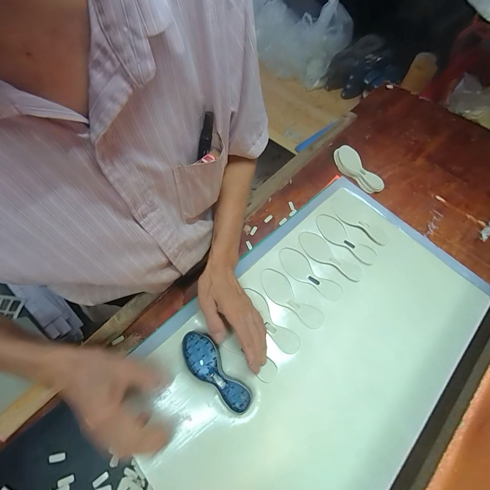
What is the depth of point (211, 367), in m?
0.376
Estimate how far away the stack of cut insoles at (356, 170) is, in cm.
60.7
